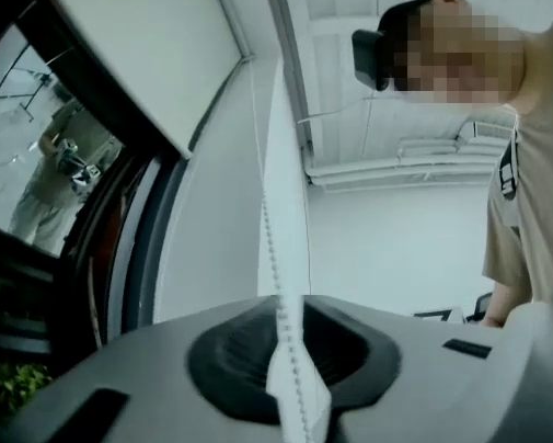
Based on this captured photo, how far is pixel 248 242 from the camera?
10.81 inches

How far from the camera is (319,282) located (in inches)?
66.12

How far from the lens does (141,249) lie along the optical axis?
0.300 metres

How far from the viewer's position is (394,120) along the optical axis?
4.417ft

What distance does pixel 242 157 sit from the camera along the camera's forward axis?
367 mm

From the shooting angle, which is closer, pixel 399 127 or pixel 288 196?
pixel 288 196

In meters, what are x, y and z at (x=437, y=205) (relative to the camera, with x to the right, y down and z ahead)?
(2.122, -0.201, 1.626)

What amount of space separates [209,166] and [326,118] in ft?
5.231

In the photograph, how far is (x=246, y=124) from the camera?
42.4 centimetres

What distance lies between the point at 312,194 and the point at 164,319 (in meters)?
2.060

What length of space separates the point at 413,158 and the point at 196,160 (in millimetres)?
2011

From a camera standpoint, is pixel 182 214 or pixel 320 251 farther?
pixel 320 251

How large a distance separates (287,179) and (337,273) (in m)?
1.439

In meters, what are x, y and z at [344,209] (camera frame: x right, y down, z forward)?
(0.838, -0.141, 1.943)

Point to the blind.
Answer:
(135, 46)

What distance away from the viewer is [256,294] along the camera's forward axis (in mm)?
236

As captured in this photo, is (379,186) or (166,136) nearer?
(166,136)

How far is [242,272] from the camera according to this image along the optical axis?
25.7 cm
